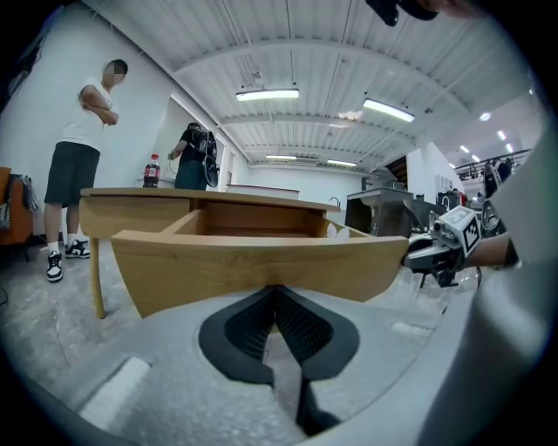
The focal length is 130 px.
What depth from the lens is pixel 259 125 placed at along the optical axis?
347.0 centimetres

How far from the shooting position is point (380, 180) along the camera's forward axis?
16.021 feet

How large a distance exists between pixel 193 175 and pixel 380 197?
2193 millimetres

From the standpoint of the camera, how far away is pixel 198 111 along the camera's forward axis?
234.6cm

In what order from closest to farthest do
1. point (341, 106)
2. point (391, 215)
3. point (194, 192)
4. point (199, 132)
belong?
point (194, 192)
point (391, 215)
point (199, 132)
point (341, 106)

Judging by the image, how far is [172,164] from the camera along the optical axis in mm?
2091

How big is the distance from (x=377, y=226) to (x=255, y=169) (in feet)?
17.695

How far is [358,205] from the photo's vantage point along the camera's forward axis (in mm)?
1795

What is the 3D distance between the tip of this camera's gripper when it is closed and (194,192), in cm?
25.4

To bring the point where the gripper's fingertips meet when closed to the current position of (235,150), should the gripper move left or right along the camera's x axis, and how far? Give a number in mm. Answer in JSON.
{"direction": "left", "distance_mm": 1586}

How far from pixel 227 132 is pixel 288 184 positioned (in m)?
2.988

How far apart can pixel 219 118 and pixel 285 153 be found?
2.800 m

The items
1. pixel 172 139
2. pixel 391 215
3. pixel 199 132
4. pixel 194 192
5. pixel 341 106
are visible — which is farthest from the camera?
pixel 341 106

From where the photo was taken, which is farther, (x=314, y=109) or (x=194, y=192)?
(x=314, y=109)

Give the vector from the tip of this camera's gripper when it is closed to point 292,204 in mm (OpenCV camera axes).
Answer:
(30, -94, 203)

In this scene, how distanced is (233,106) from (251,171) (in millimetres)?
3078

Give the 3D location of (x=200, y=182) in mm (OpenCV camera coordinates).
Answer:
(-1063, -538, 1644)

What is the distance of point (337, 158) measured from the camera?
4.467 meters

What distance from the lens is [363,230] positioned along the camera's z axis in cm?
180.9

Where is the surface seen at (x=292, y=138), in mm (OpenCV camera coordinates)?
(541, -2833, 4030)

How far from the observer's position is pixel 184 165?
1.486 m

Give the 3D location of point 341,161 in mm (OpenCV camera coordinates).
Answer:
(2490, -2298, 4520)

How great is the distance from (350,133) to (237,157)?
13.516 ft

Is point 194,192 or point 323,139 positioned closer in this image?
point 194,192

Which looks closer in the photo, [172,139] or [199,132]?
[199,132]

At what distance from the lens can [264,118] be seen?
2.914m
